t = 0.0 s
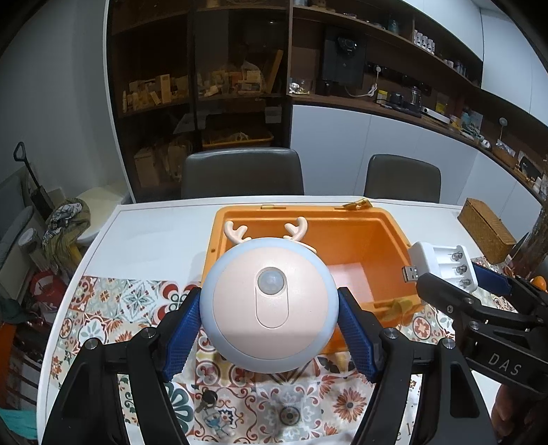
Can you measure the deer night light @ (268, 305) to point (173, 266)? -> 0.392 m
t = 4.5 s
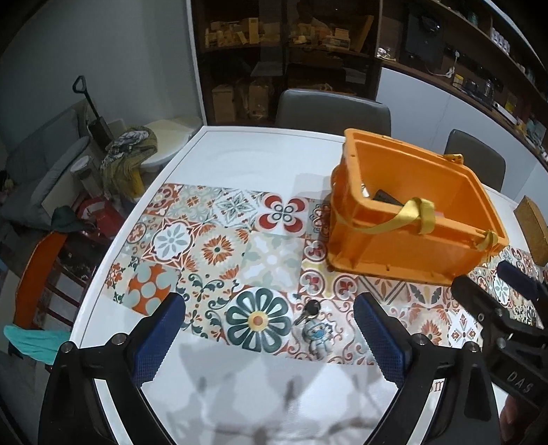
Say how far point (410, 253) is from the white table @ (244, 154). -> 0.435 m
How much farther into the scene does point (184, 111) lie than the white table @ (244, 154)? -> 0.811 m
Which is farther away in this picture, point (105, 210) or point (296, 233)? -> point (105, 210)
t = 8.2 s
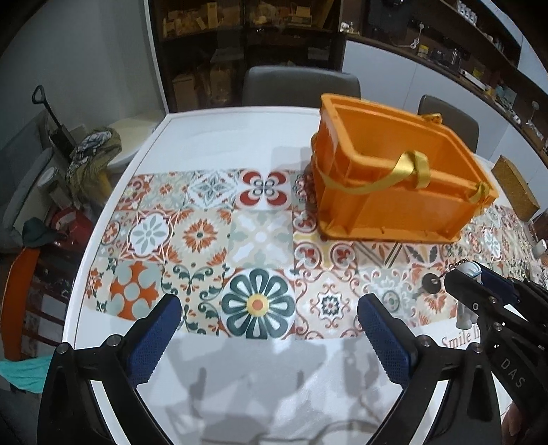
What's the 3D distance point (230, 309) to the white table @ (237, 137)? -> 0.379 m
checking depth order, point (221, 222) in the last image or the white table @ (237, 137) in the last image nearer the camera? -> point (221, 222) in the last image
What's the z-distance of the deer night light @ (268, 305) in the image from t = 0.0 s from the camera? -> 0.091 m
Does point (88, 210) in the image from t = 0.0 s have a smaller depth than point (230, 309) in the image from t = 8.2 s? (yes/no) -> no
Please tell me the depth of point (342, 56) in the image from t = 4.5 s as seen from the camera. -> 1.162 m
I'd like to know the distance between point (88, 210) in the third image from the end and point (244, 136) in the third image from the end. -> 1.016 m
